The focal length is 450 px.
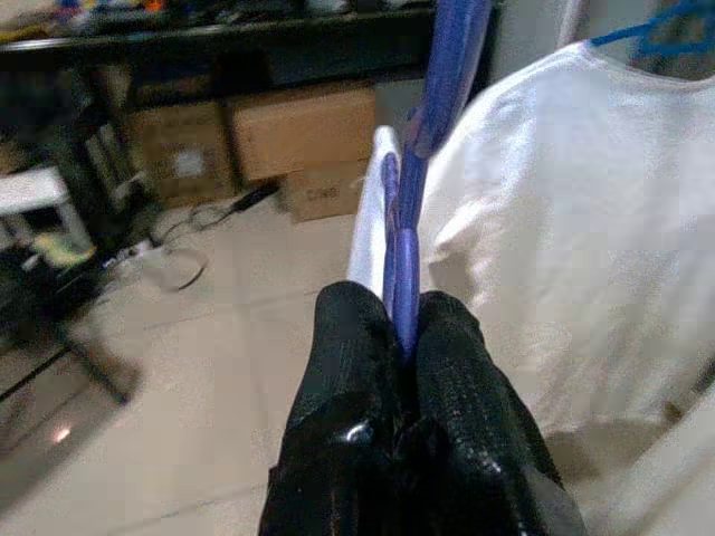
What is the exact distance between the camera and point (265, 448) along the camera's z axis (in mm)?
934

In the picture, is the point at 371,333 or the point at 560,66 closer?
the point at 371,333

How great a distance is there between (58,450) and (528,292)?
1.00 m

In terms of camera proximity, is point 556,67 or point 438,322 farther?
point 556,67

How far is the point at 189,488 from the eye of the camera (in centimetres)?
87.6

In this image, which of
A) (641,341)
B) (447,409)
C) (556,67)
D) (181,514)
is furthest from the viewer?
(181,514)

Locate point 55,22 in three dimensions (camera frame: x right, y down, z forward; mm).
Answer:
(-744, -596, 1090)

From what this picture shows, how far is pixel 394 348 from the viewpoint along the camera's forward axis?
0.08m

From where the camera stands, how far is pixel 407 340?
0.261 ft

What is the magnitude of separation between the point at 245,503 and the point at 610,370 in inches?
27.18

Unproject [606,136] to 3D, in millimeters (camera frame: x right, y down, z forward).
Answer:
(233, -122, 422)

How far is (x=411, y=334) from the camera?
80 millimetres

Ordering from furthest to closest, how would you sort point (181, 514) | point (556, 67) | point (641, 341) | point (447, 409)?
point (181, 514)
point (641, 341)
point (556, 67)
point (447, 409)

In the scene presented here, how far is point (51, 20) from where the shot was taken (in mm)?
1110

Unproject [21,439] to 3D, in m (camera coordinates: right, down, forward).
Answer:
(-0.732, 0.376, 0.969)

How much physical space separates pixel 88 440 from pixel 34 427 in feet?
0.48

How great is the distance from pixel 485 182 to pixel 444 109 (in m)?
0.38

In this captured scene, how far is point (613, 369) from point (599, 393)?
4.7 centimetres

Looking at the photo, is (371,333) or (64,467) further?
(64,467)

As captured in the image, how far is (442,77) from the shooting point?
66 mm

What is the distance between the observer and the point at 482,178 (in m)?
0.42

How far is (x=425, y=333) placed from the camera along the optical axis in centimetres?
8.0

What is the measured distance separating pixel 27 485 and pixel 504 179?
106.4 cm
